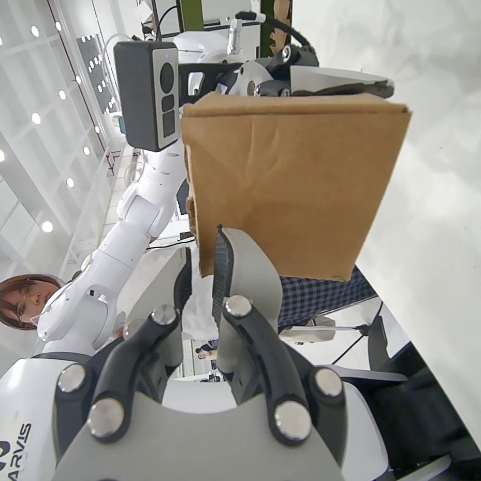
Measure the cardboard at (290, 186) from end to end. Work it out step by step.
True span ~ 8.9 cm
Edges: (190, 185), (385, 187)
Span in the image = sqrt((385 - 190)**2 + (187 - 185)**2) = 195 px
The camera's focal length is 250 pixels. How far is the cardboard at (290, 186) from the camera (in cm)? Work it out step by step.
Depth = focal length * true span / span in the image = 250 * 8.9 / 195 = 11.4 cm
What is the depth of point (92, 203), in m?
6.023
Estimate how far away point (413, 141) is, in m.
0.239
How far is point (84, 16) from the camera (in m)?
5.363
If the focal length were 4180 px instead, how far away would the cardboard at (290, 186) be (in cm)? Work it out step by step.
Depth = focal length * true span / span in the image = 4180 * 8.9 / 195 = 190.8 cm
